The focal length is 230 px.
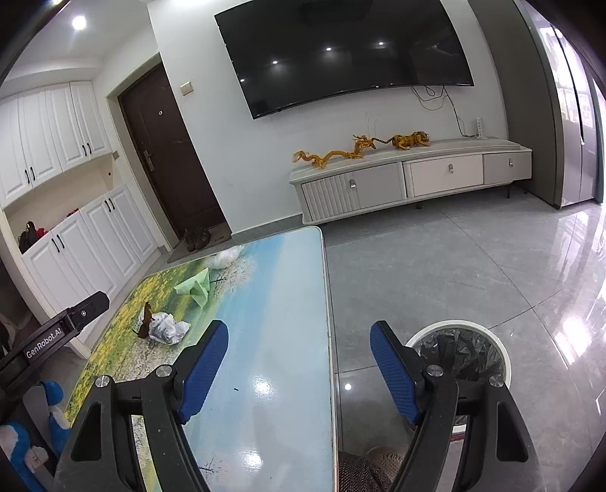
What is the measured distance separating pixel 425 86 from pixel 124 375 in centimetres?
193.8

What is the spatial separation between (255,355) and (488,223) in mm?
1403

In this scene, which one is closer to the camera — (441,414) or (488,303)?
(441,414)

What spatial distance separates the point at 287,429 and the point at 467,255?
3.571 feet

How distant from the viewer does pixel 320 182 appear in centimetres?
119.5

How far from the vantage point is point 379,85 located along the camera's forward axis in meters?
1.04

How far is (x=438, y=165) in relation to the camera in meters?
1.09

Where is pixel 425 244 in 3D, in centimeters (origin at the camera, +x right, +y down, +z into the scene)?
(64.5, -10.0, 106.0)

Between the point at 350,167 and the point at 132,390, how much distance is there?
126.1 centimetres

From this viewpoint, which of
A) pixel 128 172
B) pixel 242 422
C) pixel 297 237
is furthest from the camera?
pixel 128 172

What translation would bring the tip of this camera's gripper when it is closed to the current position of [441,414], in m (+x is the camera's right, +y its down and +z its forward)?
(0.043, 0.009, -0.079)

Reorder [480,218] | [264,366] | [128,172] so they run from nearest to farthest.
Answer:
[264,366]
[480,218]
[128,172]

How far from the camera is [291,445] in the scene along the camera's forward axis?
170mm

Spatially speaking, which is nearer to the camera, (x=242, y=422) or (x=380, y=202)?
(x=242, y=422)

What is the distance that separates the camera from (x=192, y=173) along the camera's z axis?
2.06 metres

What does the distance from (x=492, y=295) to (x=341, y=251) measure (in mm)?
799

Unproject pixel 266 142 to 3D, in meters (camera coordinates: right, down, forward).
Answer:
(-0.210, -0.781, 1.350)

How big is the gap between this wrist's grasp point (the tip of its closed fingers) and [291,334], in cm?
16.8

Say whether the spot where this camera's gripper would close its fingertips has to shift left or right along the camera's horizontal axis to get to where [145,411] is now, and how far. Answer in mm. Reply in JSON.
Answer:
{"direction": "left", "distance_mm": 50}

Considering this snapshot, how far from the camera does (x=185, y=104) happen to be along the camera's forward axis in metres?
1.18

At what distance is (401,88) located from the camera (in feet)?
3.51

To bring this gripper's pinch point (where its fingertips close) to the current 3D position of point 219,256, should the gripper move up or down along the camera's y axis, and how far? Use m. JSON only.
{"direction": "up", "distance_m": 0.052}

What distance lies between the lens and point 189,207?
227.2 cm

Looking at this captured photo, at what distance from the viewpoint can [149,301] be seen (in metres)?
0.49

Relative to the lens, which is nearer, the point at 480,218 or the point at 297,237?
the point at 297,237

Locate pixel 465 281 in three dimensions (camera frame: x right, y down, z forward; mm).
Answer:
(689, 72, 784)

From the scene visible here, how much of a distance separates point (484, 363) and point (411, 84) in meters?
1.52
